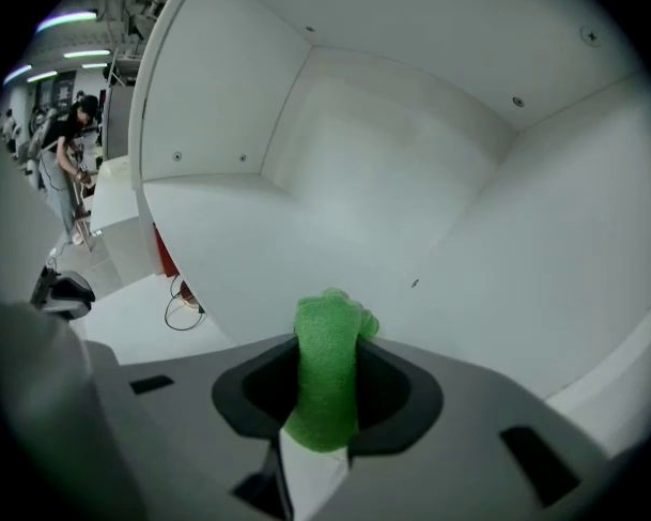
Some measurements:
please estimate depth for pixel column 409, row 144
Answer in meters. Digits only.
0.189

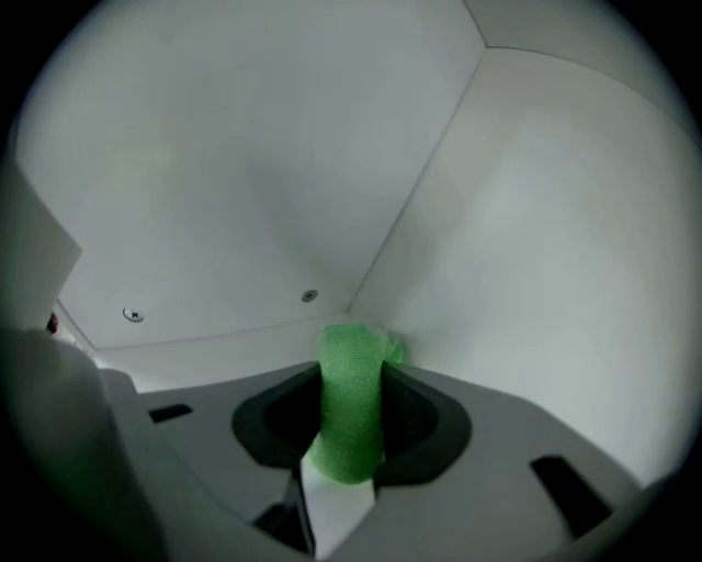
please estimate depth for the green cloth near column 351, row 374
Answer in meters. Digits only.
0.083

